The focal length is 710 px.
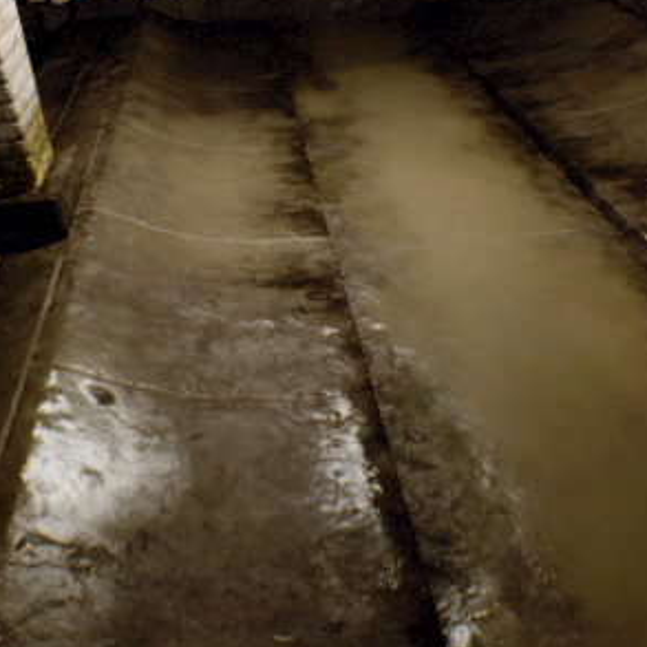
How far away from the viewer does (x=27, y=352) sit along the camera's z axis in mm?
2763

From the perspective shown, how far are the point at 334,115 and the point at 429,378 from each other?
10.4 feet

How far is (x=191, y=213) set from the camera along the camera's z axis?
4.09 meters

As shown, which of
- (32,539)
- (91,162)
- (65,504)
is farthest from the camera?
(91,162)

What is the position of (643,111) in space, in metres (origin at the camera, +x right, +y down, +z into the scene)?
(2.23, -1.51, 5.00)

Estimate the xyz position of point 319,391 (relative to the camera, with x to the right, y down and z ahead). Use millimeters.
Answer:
(-30, 276, 3038)

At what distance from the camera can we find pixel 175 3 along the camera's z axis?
7105 millimetres

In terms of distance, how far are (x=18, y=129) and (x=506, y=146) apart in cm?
341

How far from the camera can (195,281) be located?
3.56m

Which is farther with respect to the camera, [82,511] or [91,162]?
[91,162]

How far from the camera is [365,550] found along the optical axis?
8.06 feet

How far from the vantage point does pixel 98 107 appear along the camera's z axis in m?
4.85

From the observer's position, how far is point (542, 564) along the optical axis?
2566mm

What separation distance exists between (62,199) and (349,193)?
6.46ft

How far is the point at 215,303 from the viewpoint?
11.3 ft

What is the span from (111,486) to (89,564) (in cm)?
30

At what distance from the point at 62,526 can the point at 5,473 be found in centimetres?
27

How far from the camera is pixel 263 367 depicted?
3134 mm

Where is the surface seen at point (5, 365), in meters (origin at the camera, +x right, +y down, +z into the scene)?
(-1.25, 0.16, 2.71)

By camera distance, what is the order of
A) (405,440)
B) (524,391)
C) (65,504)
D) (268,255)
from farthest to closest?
(268,255), (524,391), (405,440), (65,504)

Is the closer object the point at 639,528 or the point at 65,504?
the point at 65,504

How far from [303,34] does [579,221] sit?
182 inches

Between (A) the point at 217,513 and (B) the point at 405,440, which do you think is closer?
(A) the point at 217,513
